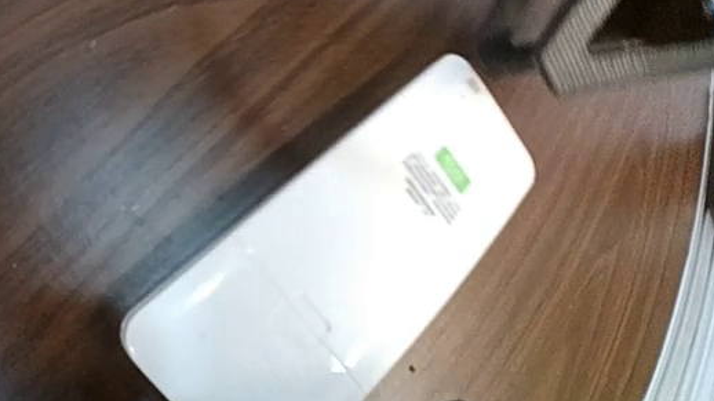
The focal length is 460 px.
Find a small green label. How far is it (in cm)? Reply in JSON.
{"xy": [450, 168], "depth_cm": 13.3}
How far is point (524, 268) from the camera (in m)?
0.163
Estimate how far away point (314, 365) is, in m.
0.105
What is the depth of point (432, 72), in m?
0.139
